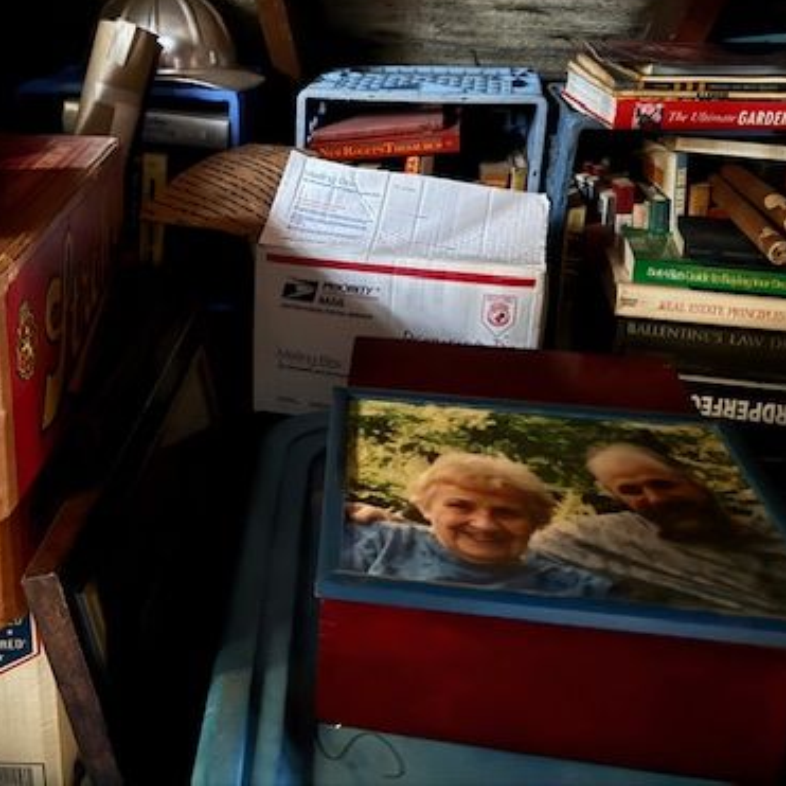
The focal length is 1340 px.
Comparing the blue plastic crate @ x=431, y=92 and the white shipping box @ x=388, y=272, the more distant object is the blue plastic crate.
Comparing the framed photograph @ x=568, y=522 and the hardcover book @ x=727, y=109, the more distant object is the hardcover book.
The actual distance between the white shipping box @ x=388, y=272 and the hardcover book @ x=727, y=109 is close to 37.6 centimeters.
